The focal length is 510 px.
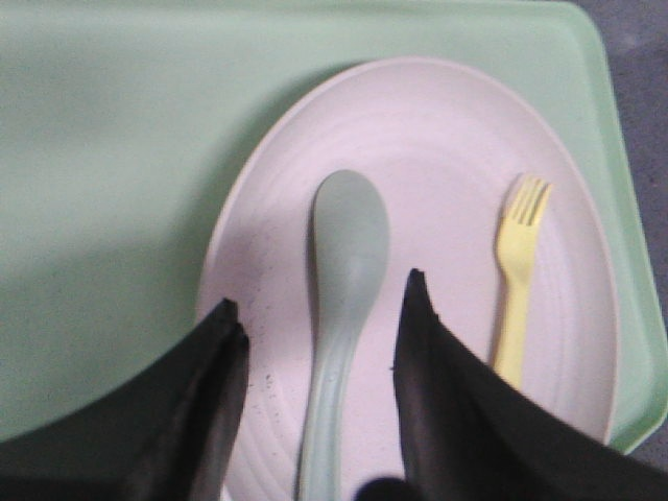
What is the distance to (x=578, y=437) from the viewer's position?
7.2cm

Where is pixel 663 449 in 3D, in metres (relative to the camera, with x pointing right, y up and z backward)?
(0.219, -0.148, -0.342)

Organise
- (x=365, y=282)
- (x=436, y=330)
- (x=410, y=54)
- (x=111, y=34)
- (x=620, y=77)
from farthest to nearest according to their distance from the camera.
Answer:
(x=620, y=77) > (x=410, y=54) > (x=365, y=282) > (x=111, y=34) > (x=436, y=330)

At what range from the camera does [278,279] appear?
19.6 cm

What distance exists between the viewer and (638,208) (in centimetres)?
36.2

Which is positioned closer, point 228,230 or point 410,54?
point 228,230

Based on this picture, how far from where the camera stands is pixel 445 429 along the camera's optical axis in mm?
91

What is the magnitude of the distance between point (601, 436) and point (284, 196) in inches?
8.03

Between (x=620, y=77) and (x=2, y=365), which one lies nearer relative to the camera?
(x=2, y=365)

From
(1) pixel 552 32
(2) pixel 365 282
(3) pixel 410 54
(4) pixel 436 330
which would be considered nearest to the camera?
(4) pixel 436 330

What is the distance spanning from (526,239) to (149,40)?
0.204 metres

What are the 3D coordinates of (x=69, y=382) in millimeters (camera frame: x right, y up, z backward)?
(-83, -49, -162)

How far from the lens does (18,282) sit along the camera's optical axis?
0.158 meters

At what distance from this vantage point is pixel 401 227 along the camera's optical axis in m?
0.236

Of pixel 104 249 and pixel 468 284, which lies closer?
pixel 104 249

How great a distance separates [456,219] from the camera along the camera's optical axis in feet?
0.840

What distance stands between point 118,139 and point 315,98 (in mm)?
70

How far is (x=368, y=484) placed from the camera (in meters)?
0.095

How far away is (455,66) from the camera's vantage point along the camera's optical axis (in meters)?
0.230

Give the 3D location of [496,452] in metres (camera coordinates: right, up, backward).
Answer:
(0.023, -0.031, -0.072)

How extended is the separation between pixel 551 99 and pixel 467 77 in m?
0.109

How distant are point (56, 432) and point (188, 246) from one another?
0.389 feet

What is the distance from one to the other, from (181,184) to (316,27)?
9.5cm
